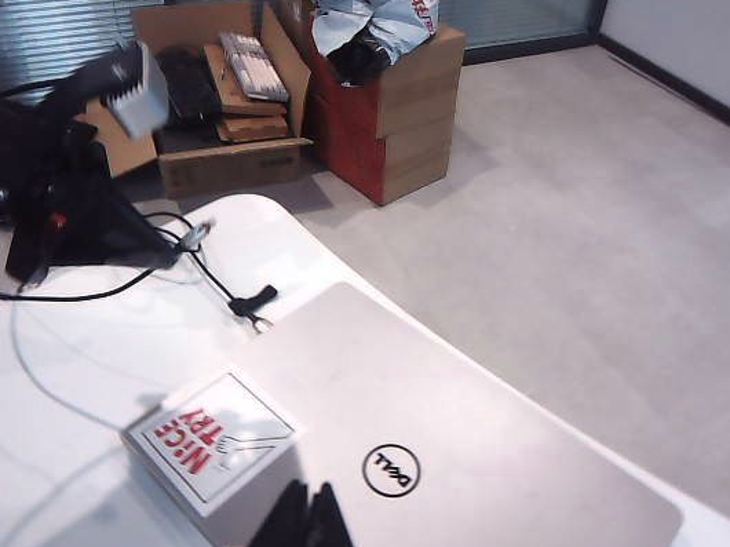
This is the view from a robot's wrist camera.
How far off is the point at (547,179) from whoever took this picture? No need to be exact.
approximately 201 centimeters

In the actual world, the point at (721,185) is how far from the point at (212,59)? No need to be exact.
approximately 171 centimeters

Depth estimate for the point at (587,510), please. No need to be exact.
approximately 42 centimeters

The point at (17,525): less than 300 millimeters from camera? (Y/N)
N

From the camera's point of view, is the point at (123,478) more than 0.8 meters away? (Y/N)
N

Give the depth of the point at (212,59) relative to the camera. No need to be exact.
approximately 208 centimeters

